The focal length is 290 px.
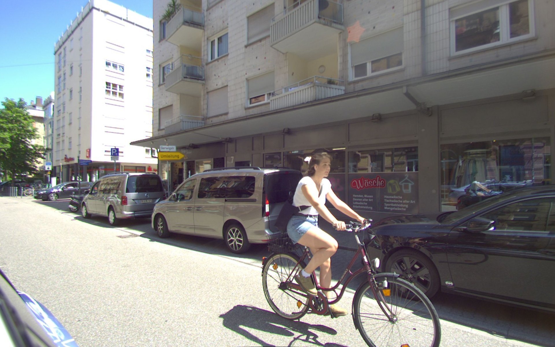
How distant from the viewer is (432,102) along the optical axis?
751cm

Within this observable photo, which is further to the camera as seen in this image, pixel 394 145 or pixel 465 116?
pixel 394 145

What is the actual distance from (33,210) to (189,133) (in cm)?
1041

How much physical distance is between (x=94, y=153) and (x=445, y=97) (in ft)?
96.6

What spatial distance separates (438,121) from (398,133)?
113 centimetres

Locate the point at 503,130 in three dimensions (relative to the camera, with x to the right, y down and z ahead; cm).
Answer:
(573, -100, 715)

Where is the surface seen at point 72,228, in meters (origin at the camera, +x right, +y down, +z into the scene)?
(-7.16, 1.93, 10.29)

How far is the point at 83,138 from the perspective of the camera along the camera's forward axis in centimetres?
2932

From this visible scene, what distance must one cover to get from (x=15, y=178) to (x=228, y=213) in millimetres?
59498

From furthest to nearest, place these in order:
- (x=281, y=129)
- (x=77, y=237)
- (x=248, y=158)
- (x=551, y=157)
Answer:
(x=248, y=158), (x=281, y=129), (x=77, y=237), (x=551, y=157)

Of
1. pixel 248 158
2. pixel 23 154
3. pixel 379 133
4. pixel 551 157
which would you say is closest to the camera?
pixel 551 157

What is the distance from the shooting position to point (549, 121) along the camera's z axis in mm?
6608

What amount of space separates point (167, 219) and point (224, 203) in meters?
2.35

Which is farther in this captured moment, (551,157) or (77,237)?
(77,237)

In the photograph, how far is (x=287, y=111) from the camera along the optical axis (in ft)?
30.6

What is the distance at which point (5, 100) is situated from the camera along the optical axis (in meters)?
39.4

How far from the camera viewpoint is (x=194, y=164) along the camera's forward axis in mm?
20251

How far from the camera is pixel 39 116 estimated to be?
62.6m

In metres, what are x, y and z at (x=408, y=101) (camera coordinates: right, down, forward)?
(3.75, -1.91, 8.00)

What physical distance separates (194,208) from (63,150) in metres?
36.4

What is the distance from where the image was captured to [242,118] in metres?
10.5

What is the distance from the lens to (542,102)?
22.0 ft

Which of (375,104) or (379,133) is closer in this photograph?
(375,104)
